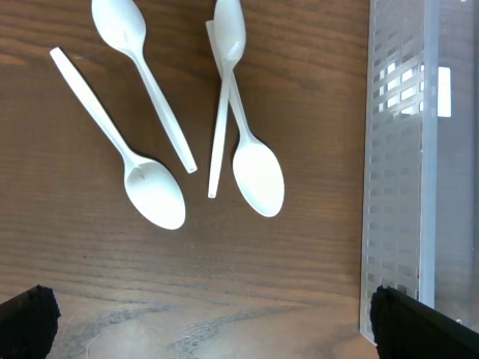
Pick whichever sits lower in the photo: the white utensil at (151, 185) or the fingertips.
The fingertips are lower in the photo.
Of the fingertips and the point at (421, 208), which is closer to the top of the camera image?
The point at (421, 208) is nearer the top of the camera image than the fingertips.
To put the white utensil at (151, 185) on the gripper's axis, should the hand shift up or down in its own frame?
Go down.
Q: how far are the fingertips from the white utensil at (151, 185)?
Close to 170 mm.
